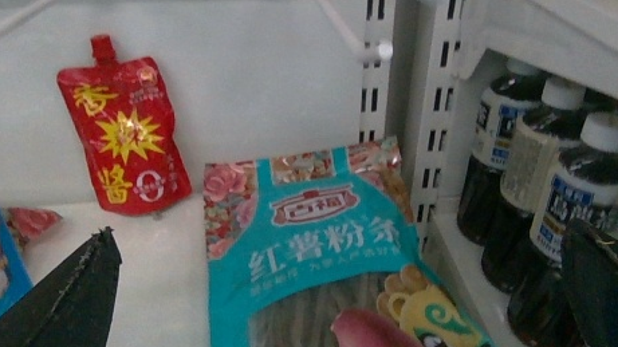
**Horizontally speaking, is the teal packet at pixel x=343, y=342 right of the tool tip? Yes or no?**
Yes

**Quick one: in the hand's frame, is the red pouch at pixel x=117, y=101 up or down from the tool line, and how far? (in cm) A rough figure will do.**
Down 15cm

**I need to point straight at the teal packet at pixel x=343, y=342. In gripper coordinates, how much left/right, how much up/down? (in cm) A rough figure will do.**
Right 3cm; down 21cm

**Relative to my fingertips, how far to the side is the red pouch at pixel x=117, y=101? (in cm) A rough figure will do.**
Left 16cm

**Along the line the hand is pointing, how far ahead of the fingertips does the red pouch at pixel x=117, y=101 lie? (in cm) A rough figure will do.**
36cm

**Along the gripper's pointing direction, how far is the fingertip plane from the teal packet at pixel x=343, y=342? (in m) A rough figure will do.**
0.15m

